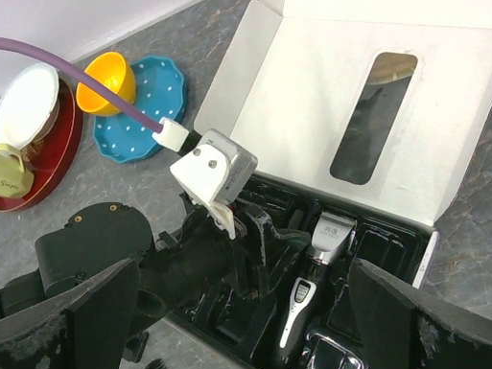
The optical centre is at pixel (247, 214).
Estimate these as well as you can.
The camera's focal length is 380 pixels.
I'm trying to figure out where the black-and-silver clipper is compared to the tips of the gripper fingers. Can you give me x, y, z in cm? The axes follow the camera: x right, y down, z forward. (9.4, -0.2, 25.5)
